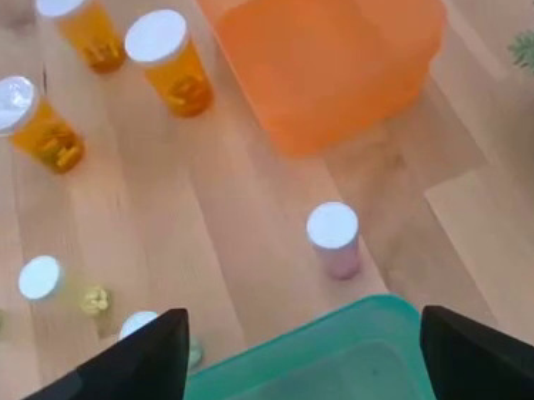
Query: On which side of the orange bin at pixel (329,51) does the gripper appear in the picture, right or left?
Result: left
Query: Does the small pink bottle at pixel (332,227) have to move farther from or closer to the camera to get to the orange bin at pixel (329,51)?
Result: farther
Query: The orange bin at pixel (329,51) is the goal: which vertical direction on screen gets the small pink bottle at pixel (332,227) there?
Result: up
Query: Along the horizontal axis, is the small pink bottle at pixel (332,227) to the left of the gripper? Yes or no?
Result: no
